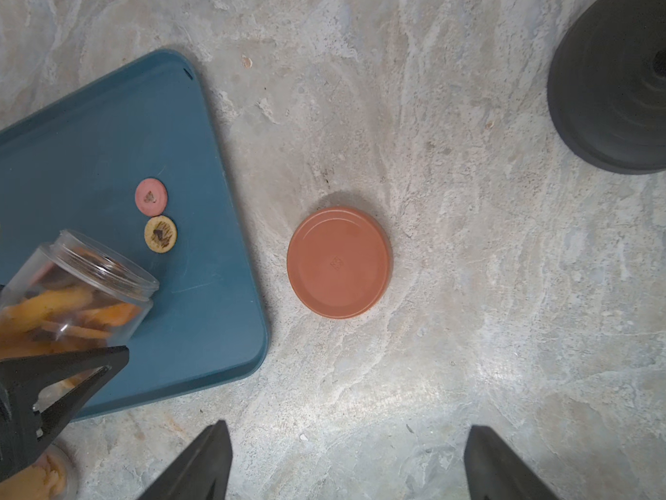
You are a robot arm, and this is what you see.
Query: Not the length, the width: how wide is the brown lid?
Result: It's about 83mm across.
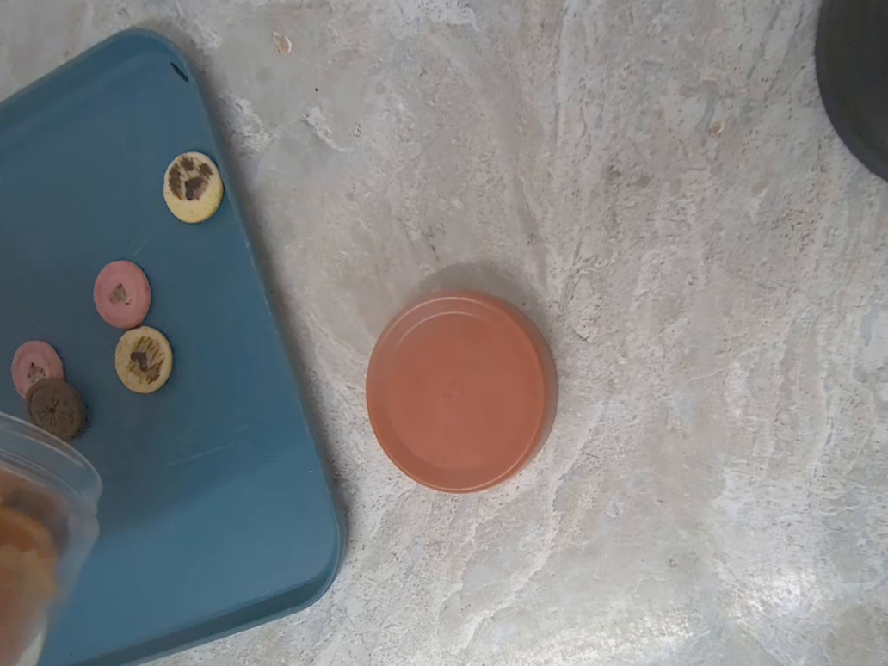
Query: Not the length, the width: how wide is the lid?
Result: It's about 84mm across.
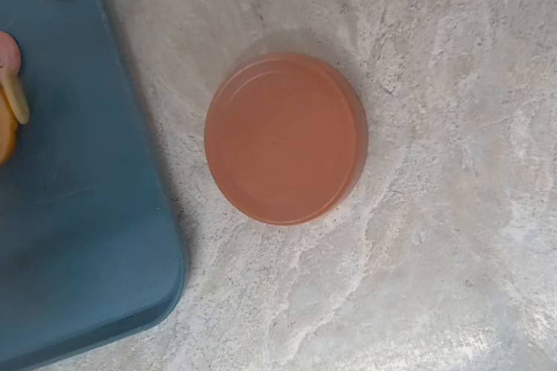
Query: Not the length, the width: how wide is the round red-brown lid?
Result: It's about 85mm across.
